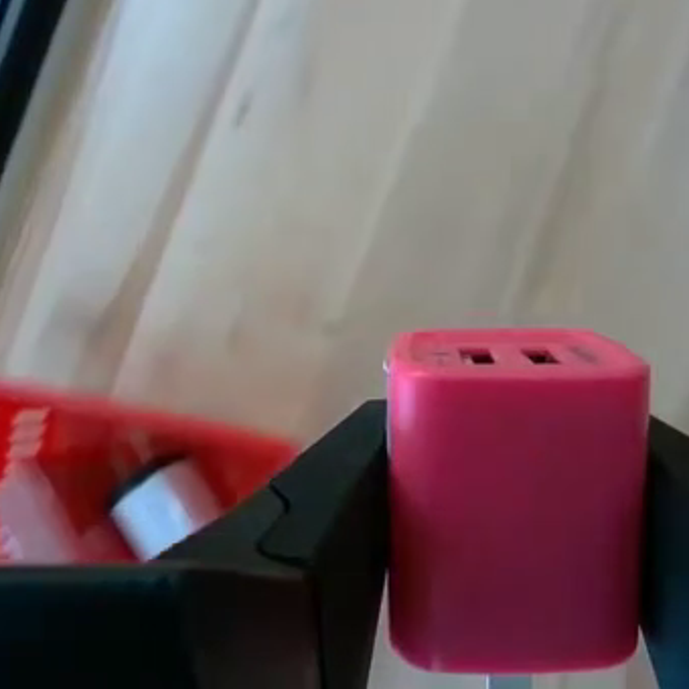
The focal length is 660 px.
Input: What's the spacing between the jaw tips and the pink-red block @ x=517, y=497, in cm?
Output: 3.0 centimetres
